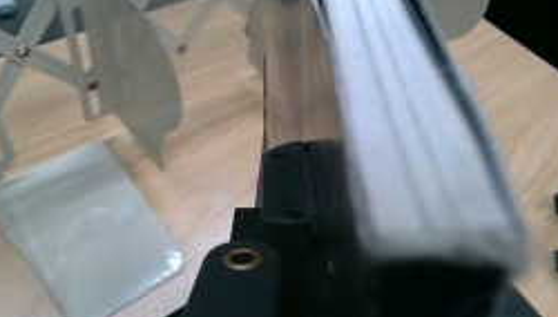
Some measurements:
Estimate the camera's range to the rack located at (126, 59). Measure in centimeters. 30.9 cm.
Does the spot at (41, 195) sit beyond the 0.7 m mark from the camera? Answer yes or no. No.
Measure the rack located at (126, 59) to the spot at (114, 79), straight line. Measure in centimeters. 4.3 cm.
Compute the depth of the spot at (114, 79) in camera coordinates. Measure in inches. 13.6 in.
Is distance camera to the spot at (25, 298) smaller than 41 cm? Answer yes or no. Yes.
